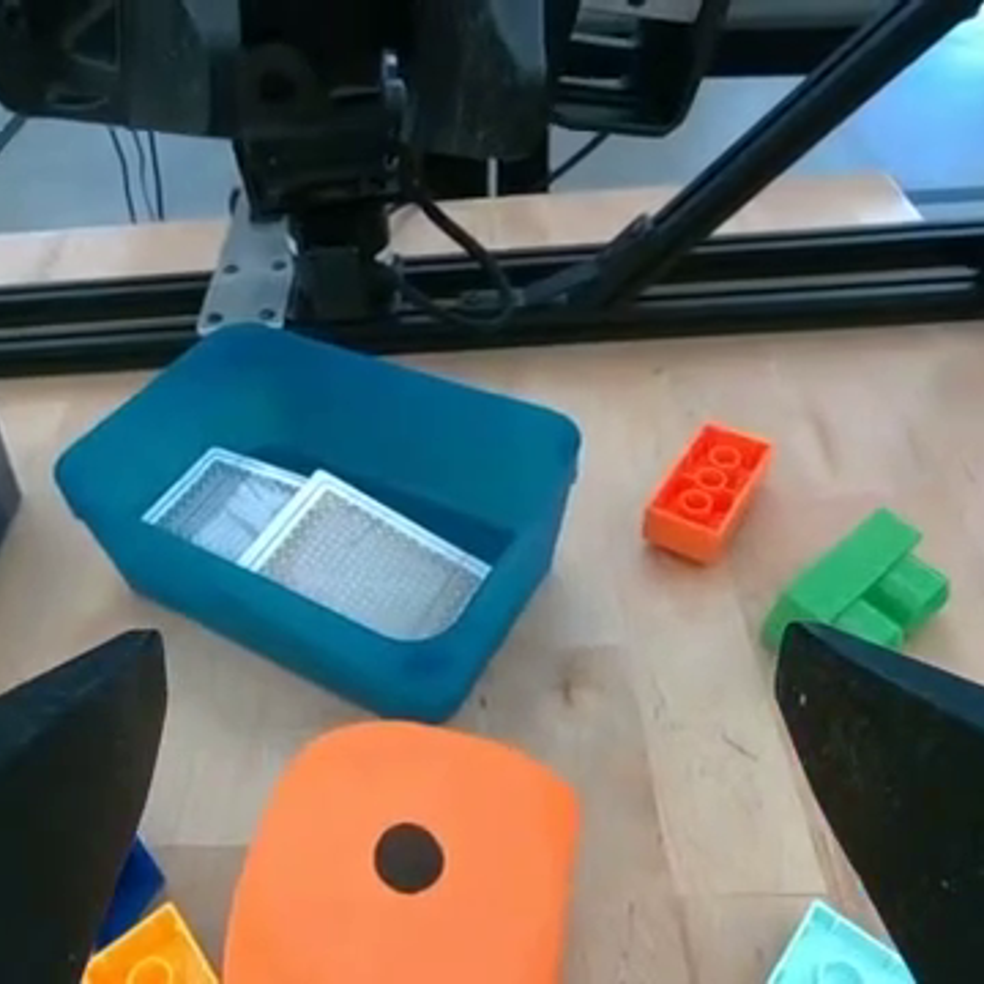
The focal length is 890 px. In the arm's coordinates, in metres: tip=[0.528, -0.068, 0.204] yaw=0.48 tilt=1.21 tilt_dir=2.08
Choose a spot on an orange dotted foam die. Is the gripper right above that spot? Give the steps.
Orange dotted foam die: pixel (405, 848)
Where the gripper would land: below the picture
Error right in the picture ≈ -0.015 m
Error up in the picture ≈ 0.038 m
Picture right, in the arm's axes = (cos(yaw), sin(yaw)) = (cos(0.48), sin(0.48)) = (0.887, 0.462)
Picture up, in the arm's axes = (-sin(yaw), cos(yaw)) = (-0.462, 0.887)
Move = error right · picture right + error up · picture up = -0.015 · (0.887, 0.462) + 0.038 · (-0.462, 0.887) = (-0.031, 0.027) m
Goal = tip + move = (0.528, -0.068) + (-0.031, 0.027) = (0.497, -0.041) m
Length of the move = √((-0.031)² + 0.027²) = 0.041 m
Lined up (within 0.02 m)? 0.041 ≥ 0.02, so no
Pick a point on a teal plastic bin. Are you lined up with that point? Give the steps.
Teal plastic bin: pixel (296, 638)
Where the gripper would land: below the picture
Error right in the picture ≈ -0.055 m
Error up in the picture ≈ 0.140 m
Picture right, in the arm's axes = (cos(yaw), sin(yaw)) = (cos(0.48), sin(0.48)) = (0.887, 0.462)
Picture up, in the arm's axes = (-sin(yaw), cos(yaw)) = (-0.462, 0.887)
Move = error right · picture right + error up · picture up = -0.055 · (0.887, 0.462) + 0.140 · (-0.462, 0.887) = (-0.113, 0.099) m
Goal = tip + move = (0.528, -0.068) + (-0.113, 0.099) = (0.415, 0.031) m
Length of the move = √((-0.113)² + 0.099²) = 0.150 m
Lined up (within 0.02 m)? 0.150 ≥ 0.02, so no
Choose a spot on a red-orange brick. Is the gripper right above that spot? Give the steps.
Red-orange brick: pixel (706, 487)
Where the gripper would land: below the picture
Error right in the picture ≈ 0.112 m
Error up in the picture ≈ 0.218 m
Picture right, in the arm's axes = (cos(yaw), sin(yaw)) = (cos(0.48), sin(0.48)) = (0.887, 0.462)
Picture up, in the arm's axes = (-sin(yaw), cos(yaw)) = (-0.462, 0.887)
Move = error right · picture right + error up · picture up = 0.112 · (0.887, 0.462) + 0.218 · (-0.462, 0.887) = (-0.001, 0.245) m
Goal = tip + move = (0.528, -0.068) + (-0.001, 0.245) = (0.527, 0.177) m
Length of the move = √((-0.001)² + 0.245²) = 0.245 m
Lined up (within 0.02 m)? 0.245 ≥ 0.02, so no
